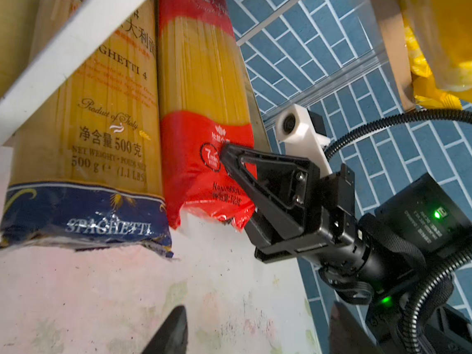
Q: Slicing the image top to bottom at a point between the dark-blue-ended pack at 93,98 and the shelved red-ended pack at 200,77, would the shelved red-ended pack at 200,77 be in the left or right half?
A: right
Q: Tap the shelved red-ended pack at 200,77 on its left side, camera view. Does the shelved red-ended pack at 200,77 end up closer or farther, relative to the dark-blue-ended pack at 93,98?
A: farther
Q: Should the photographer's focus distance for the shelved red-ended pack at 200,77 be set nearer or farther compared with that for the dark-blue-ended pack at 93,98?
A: farther
